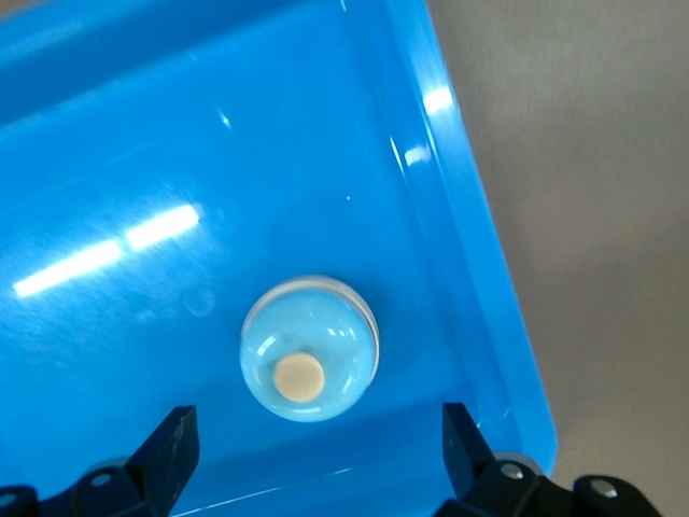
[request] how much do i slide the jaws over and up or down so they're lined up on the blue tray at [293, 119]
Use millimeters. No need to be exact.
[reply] About 13 mm left and 120 mm up.
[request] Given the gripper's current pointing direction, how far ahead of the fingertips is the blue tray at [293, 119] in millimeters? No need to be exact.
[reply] About 39 mm.
